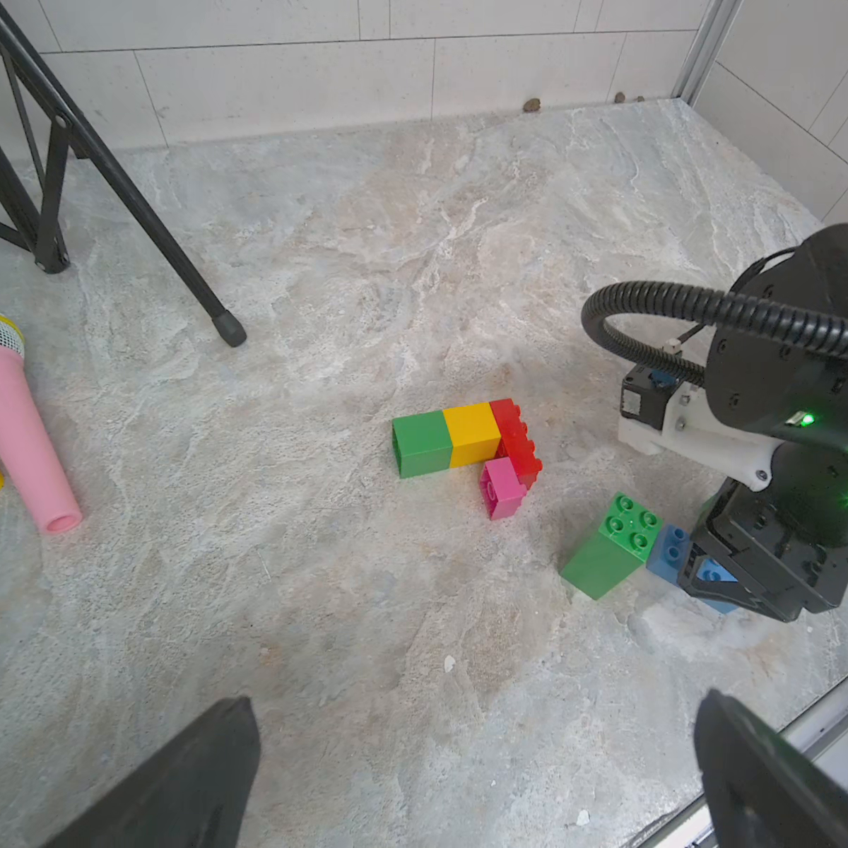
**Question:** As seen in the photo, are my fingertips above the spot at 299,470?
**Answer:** no

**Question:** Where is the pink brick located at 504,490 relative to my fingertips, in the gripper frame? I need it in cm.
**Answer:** right by 1.8, down by 8.6 and forward by 21.8

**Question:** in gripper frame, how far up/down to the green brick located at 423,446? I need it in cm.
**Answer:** down by 6.4

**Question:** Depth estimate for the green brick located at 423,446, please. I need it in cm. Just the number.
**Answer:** 33.6

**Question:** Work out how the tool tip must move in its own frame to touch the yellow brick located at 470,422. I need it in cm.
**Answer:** left by 0.5, down by 5.6 and forward by 25.9

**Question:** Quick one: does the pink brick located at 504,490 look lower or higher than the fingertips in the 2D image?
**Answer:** higher

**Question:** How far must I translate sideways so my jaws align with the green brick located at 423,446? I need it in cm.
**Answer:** left by 3.9

